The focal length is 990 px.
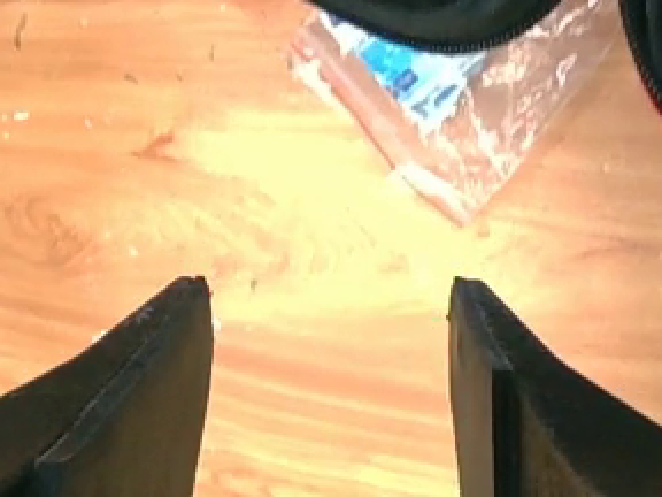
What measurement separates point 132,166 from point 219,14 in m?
0.074

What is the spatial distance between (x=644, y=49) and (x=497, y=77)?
0.343 feet

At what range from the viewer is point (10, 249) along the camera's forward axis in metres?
0.439

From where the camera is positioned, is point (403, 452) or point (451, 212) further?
point (403, 452)

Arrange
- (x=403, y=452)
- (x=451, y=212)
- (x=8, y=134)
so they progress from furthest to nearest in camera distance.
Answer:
1. (x=8, y=134)
2. (x=403, y=452)
3. (x=451, y=212)

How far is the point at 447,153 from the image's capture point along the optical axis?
321 mm

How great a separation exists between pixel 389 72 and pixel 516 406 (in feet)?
0.800

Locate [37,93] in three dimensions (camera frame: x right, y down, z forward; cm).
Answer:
(-12.2, -6.5, 41.3)

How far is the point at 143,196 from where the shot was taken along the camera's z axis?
393 mm

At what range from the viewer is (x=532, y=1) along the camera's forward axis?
20.4 cm

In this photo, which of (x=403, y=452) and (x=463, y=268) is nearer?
(x=463, y=268)

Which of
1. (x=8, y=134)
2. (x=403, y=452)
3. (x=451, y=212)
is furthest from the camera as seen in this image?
(x=8, y=134)

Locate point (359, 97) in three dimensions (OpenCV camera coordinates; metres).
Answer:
(0.010, -0.052, 0.334)

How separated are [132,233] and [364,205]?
0.108 meters

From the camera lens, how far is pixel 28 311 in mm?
440

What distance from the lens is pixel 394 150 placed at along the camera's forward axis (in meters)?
0.331

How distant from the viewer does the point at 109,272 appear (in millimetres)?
411

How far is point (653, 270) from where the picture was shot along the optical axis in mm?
294

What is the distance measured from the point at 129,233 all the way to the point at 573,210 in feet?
0.601

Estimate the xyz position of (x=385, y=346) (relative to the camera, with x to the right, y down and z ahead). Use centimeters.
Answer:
(1.9, 3.3, 34.9)

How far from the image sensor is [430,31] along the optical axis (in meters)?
0.223
